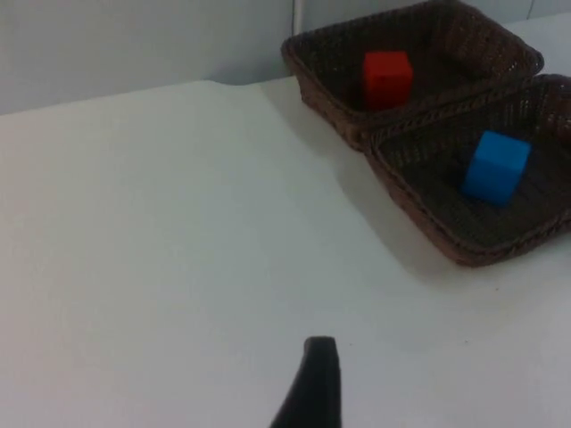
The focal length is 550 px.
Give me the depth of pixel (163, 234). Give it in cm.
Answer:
about 57.3 cm
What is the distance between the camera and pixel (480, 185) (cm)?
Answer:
about 58.2 cm
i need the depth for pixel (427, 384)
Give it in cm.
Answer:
about 46.8 cm
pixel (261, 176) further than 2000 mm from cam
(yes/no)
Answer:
no
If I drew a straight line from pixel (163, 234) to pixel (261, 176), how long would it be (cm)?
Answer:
about 13.5 cm
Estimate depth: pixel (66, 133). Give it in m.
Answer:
about 0.676 m
